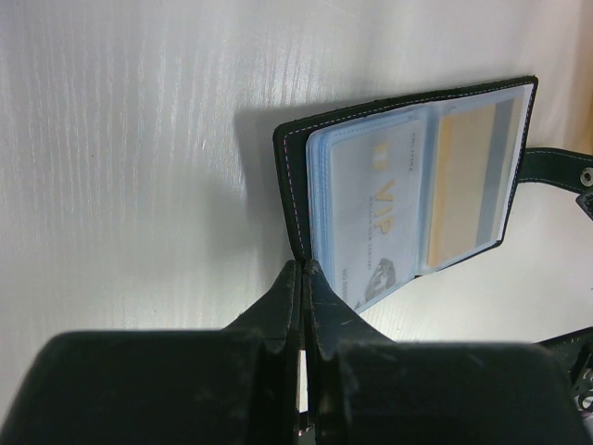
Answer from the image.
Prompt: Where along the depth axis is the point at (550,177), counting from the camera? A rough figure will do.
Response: 20 cm

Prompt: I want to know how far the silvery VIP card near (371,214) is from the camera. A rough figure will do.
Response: 15 cm

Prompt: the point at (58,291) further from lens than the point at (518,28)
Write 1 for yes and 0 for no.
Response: 0

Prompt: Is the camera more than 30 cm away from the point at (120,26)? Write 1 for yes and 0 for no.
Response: 0

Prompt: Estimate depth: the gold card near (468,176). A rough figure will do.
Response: 17 cm

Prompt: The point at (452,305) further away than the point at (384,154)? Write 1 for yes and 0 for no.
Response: 1

